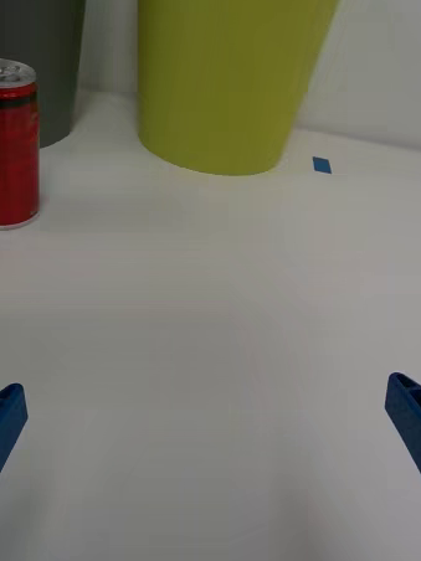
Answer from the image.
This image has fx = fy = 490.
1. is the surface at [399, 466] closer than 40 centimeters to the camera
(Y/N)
Y
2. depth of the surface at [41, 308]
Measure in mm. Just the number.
289
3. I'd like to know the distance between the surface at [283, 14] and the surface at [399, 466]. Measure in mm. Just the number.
332
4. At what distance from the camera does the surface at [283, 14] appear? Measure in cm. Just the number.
37.5
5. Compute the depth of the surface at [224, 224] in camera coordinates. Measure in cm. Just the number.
39.9
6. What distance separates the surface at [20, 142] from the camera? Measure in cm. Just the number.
30.6
